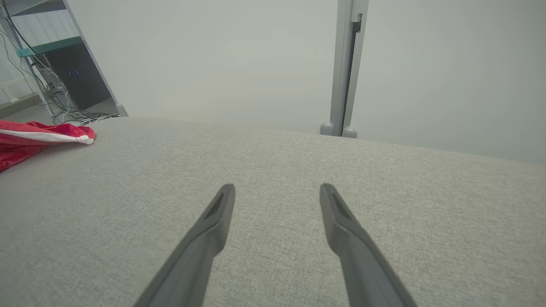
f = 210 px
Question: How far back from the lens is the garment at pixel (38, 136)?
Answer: approx. 33.9 cm

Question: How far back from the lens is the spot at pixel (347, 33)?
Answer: approx. 48.0 cm

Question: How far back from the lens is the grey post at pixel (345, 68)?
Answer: approx. 52.6 cm

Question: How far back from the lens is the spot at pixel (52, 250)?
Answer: approx. 18.9 cm

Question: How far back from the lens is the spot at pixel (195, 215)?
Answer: approx. 20.5 cm

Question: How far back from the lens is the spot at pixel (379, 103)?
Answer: approx. 52.8 cm

